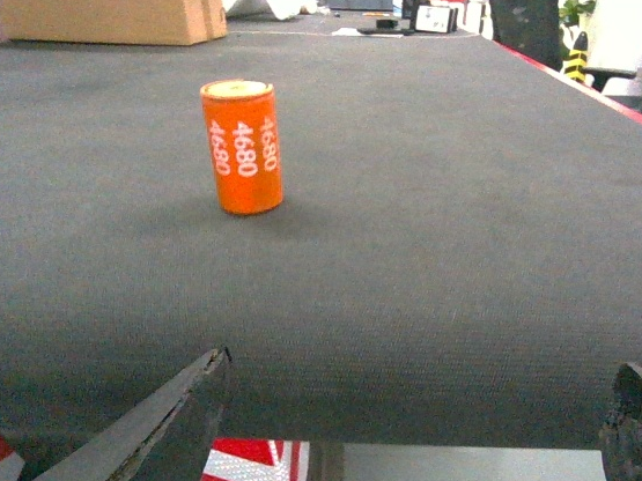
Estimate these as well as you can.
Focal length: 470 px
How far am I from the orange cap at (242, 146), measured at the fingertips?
~24.1 centimeters
